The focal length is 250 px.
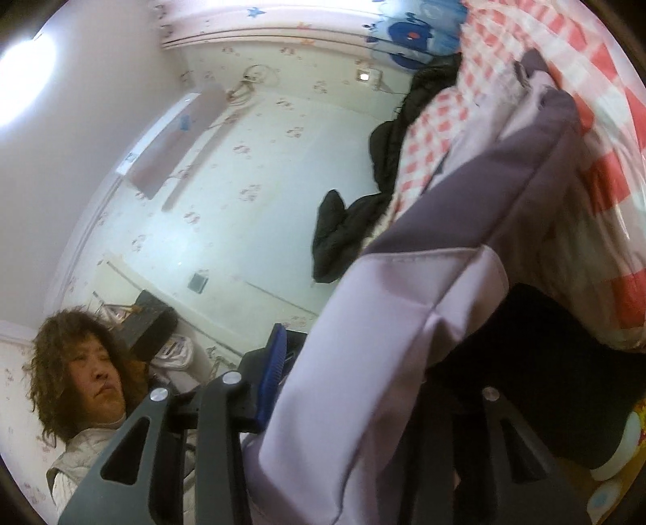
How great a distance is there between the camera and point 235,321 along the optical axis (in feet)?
3.44

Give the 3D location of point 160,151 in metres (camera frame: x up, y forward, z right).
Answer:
(0.695, 1.106, -0.967)

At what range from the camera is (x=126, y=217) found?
1204 millimetres

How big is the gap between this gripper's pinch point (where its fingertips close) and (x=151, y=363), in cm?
103.6

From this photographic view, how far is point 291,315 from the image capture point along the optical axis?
1.06m

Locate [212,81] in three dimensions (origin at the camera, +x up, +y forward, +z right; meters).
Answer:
(1.633, 1.535, -0.968)

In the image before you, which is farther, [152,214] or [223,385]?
[152,214]

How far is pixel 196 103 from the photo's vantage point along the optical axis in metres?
1.17

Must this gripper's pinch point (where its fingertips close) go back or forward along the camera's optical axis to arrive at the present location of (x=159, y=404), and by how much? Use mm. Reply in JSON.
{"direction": "back", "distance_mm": 68}

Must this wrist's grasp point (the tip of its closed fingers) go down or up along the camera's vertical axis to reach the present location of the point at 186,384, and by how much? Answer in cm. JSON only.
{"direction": "down", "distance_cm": 41.4}

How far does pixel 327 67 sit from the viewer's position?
1.21 m

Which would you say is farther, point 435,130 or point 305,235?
point 305,235

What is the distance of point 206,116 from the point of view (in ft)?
4.33

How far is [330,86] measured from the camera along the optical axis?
1.35 meters

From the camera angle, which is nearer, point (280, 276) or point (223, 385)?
point (223, 385)

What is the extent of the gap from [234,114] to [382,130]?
42.52 inches

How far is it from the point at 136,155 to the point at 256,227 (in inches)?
37.92

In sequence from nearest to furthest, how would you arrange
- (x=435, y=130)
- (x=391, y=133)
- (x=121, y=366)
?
(x=121, y=366)
(x=435, y=130)
(x=391, y=133)

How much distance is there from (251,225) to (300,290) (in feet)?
1.37

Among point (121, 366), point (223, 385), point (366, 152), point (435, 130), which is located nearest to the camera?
point (223, 385)

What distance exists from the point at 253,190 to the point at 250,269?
0.45m

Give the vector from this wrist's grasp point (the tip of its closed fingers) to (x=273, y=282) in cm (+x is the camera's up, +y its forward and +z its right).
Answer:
(-2.3, 97.4, -23.1)

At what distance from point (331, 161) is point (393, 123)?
1.361ft

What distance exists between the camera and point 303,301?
1077 mm

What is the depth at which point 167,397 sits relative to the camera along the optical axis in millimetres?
65

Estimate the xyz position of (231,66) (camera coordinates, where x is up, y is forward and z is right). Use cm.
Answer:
(159.1, 136.2, -73.2)

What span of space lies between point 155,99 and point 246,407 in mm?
2348
